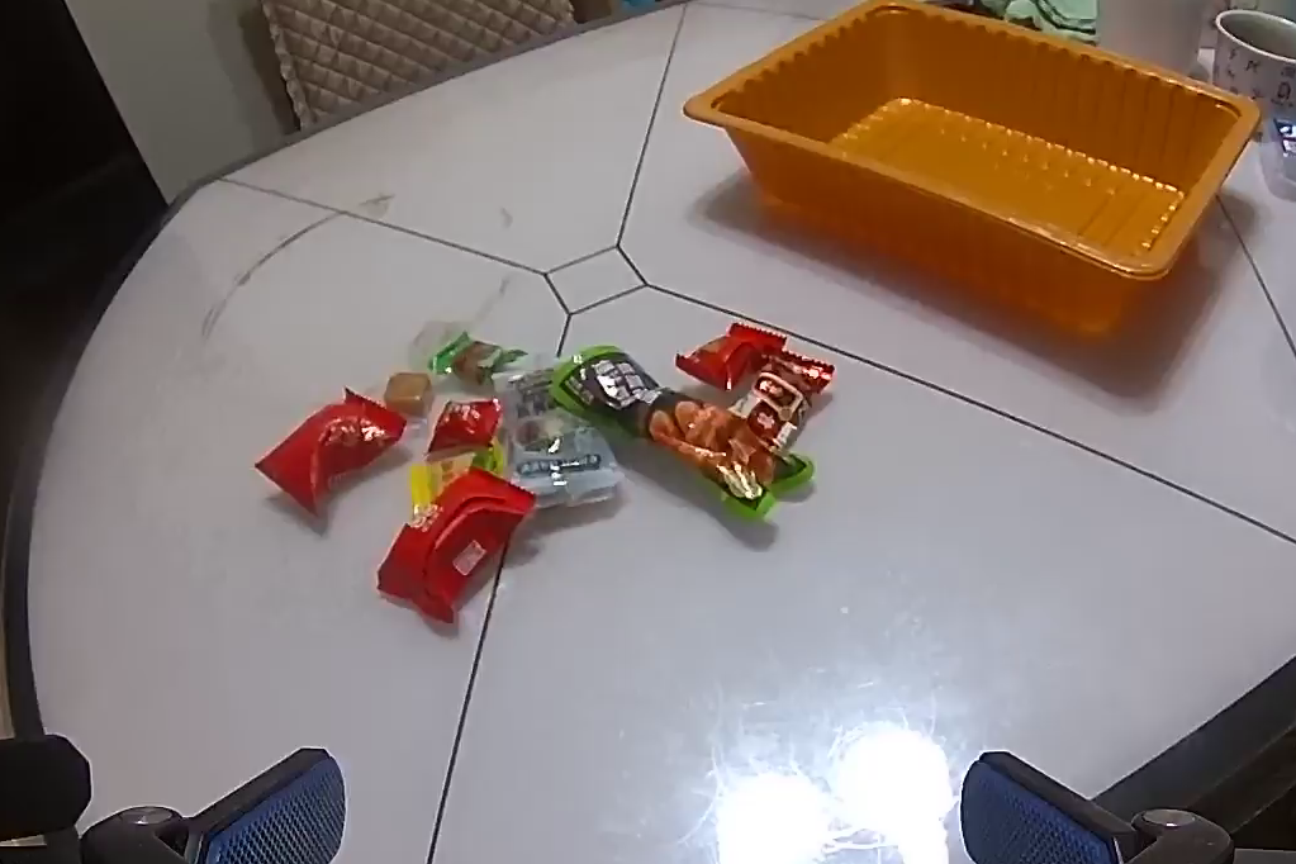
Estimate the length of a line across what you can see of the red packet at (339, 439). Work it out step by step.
Real span ≈ 6.3 cm
Opposite edges: (281, 488), (382, 405)
Apparent span = √((382 − 281)² + (488 − 405)²) = 131 px
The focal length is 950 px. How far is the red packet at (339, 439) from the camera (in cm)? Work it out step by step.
Depth = focal length × real span / apparent span = 950 × 6.3 / 131 = 45.7 cm
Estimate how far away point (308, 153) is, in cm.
70.2
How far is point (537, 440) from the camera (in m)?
0.41
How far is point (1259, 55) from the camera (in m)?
0.46
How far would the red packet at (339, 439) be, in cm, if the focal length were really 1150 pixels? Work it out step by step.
Depth = focal length × real span / apparent span = 1150 × 6.3 / 131 = 55.3 cm
